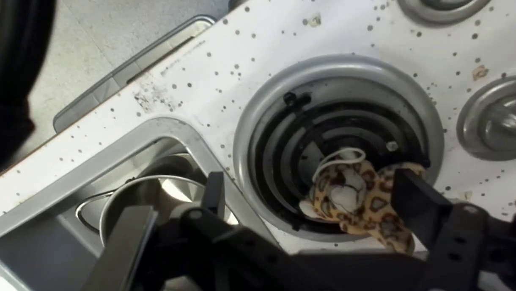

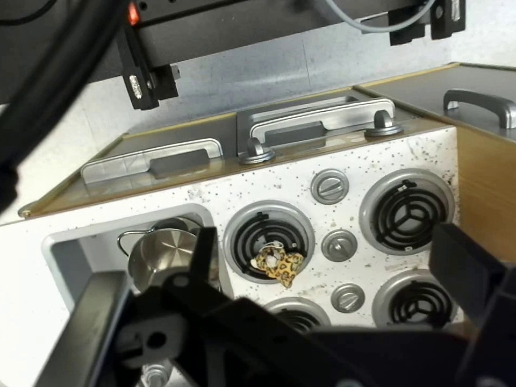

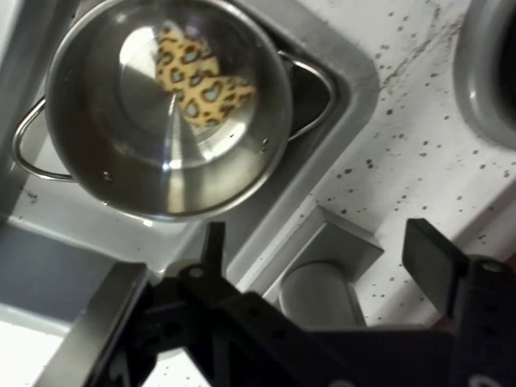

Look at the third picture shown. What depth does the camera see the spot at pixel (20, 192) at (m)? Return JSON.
{"answer_m": 0.276}
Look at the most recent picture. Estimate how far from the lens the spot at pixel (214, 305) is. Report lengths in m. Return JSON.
{"answer_m": 0.096}
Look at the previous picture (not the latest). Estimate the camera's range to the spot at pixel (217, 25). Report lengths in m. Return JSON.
{"answer_m": 0.336}
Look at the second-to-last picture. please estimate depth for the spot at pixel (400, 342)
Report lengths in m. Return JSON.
{"answer_m": 0.089}
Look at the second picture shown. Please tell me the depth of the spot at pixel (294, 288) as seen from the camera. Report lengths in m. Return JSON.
{"answer_m": 0.585}
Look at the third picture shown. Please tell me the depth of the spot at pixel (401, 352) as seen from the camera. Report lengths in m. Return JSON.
{"answer_m": 0.087}
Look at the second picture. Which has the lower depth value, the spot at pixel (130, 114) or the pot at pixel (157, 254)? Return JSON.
{"answer": "pot at pixel (157, 254)"}
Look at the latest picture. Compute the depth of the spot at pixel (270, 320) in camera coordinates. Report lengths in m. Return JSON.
{"answer_m": 0.086}
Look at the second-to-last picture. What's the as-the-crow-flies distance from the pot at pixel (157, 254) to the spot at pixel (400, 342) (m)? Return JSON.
{"answer_m": 0.531}
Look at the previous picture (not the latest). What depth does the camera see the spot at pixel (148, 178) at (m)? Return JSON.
{"answer_m": 0.599}
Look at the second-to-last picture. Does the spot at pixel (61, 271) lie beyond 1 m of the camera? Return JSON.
{"answer": false}
